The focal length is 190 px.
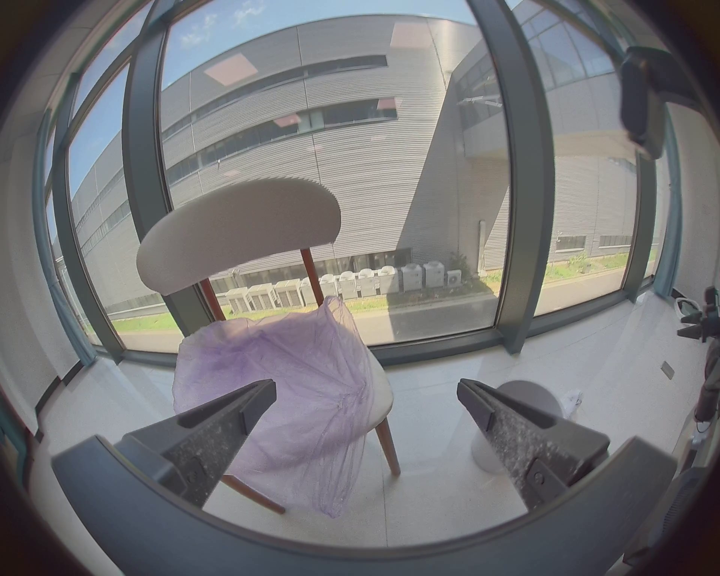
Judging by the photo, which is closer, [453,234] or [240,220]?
[240,220]

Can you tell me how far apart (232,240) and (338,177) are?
397 millimetres

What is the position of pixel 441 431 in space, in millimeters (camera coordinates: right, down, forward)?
(276, 484, 546)

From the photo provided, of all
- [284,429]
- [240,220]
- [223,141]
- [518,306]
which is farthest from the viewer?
[518,306]

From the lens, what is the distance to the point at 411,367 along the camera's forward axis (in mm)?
823

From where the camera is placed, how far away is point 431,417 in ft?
1.968

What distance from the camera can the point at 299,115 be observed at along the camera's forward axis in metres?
0.496

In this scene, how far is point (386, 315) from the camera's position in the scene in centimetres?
83.9

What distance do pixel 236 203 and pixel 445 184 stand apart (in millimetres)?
648

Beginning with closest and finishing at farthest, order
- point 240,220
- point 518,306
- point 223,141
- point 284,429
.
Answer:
point 284,429 → point 240,220 → point 223,141 → point 518,306

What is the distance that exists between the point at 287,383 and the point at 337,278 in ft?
1.674

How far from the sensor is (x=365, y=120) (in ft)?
1.681

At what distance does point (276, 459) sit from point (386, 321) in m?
0.704

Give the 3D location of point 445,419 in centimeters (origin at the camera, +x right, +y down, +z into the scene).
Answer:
(30.1, 46.3, 58.0)

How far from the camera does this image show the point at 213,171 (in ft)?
1.815

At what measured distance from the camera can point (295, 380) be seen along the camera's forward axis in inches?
11.60

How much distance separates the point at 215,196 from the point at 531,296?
3.459ft

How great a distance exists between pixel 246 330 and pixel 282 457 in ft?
0.968

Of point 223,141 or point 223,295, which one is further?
point 223,295

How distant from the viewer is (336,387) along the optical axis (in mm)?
278

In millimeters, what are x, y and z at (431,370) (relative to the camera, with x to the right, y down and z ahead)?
(312, 358, 788)

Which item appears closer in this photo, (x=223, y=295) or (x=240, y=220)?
(x=240, y=220)

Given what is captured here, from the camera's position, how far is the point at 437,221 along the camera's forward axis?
0.667 m
